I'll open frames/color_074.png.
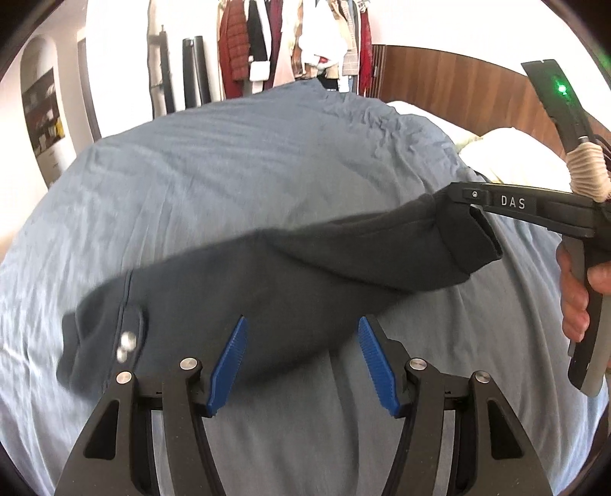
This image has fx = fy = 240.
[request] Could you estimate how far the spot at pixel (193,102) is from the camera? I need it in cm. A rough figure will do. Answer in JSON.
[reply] {"answer_cm": 124}
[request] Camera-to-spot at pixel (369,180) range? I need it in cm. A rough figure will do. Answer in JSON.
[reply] {"answer_cm": 44}
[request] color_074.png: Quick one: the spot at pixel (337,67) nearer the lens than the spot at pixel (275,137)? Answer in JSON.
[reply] {"answer": false}
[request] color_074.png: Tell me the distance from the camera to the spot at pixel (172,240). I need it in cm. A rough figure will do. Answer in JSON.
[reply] {"answer_cm": 31}
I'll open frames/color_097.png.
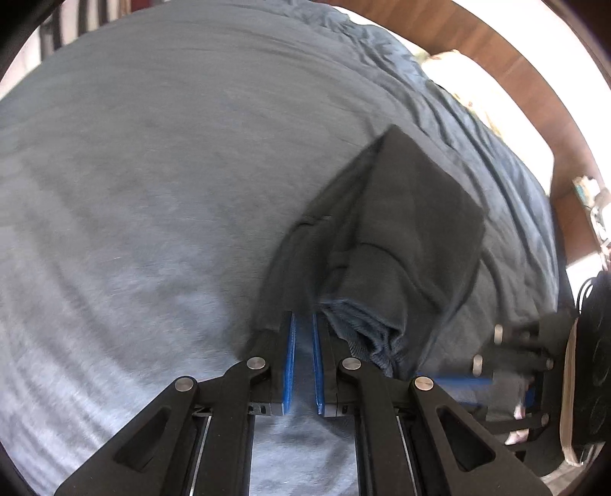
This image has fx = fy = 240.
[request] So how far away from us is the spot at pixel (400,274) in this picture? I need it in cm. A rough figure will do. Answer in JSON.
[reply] {"answer_cm": 14}
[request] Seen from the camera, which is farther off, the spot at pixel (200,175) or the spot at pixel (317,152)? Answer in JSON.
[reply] {"answer": "spot at pixel (317,152)"}
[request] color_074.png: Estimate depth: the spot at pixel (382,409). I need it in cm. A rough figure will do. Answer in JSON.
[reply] {"answer_cm": 16}
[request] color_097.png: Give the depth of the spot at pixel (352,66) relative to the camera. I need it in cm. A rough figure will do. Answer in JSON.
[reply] {"answer_cm": 39}
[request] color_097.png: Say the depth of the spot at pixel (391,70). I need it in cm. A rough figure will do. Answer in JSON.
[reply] {"answer_cm": 43}
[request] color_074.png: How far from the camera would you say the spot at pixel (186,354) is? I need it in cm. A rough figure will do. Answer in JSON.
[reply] {"answer_cm": 16}
